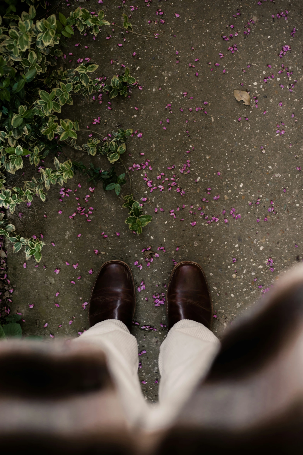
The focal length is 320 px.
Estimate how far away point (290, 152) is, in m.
0.838
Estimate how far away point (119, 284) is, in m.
0.802
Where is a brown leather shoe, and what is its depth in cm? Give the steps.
Position in the image: (113, 294)
Edges: (109, 318), (118, 260)
Apparent size = sqrt((118 - 109)^2 + (318 - 260)^2) = 59 px
Real size ≈ 14.7 cm
Depth = focal length * real size / apparent size = 320 * 14.7 / 59 = 79.7 cm
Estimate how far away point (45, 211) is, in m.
0.819
